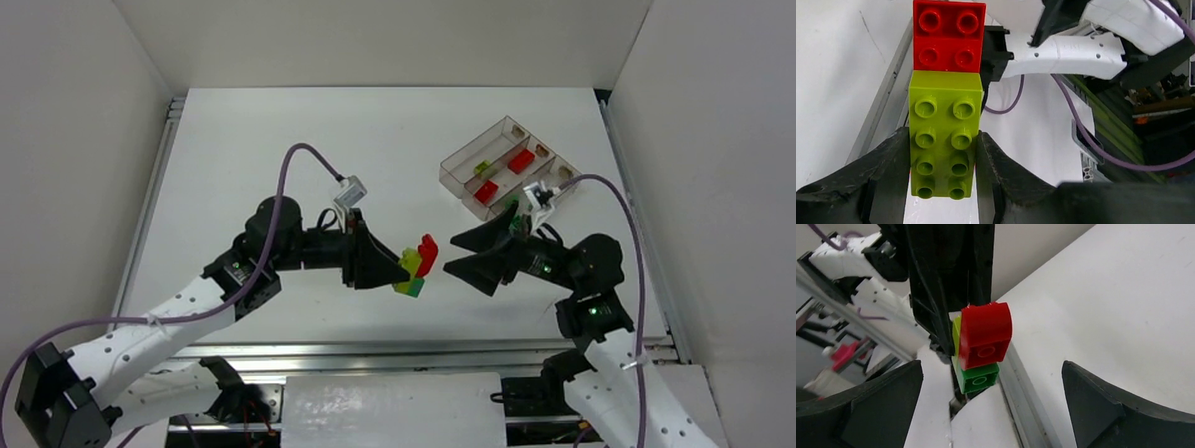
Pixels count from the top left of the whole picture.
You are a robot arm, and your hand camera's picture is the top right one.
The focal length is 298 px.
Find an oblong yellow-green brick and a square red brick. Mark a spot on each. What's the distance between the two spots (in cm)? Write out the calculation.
Oblong yellow-green brick: at (943, 135), depth ≈ 13.4 cm
Square red brick: at (948, 35), depth ≈ 13.6 cm
Gap in the image plane ≈ 4.6 cm
Depth gap = 13.6 − 13.4 = 0.2 cm
Straight-line distance = √(gap in the image plane² + depth gap²) = √(4.6² + 0.2²) = 4.6 cm
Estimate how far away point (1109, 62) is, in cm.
44.8
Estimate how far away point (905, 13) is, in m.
0.572
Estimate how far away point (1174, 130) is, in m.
3.777
